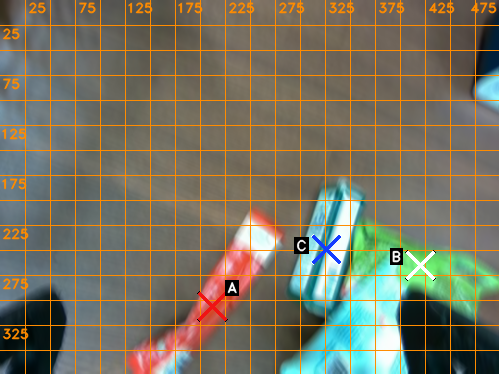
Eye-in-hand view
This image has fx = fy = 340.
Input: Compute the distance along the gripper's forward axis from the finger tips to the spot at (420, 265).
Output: 147 millimeters
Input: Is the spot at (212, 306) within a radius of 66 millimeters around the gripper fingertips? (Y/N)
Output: N
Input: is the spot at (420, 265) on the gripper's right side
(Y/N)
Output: Y
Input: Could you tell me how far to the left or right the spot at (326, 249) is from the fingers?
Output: right 70 millimeters
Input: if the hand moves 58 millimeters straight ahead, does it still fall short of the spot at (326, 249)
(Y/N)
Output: Y
